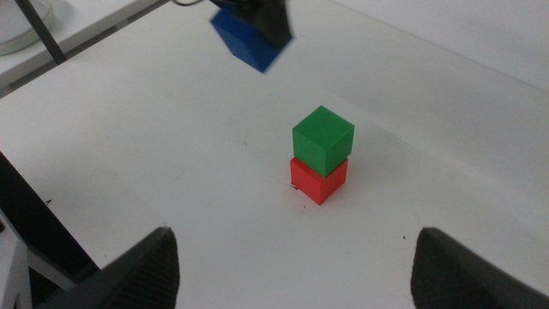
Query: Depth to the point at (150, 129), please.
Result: 58.0 cm, roughly.
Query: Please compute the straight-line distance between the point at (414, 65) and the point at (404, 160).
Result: About 20.1 cm apart.
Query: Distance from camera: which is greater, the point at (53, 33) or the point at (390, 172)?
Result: The point at (53, 33) lies farther out.
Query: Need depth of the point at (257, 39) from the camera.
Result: That's 33.1 cm.
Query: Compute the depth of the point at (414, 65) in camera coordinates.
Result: Roughly 63.6 cm from the viewpoint.
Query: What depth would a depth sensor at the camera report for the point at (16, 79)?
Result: About 72.7 cm.
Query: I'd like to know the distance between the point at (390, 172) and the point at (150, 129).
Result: The distance is about 34.9 cm.
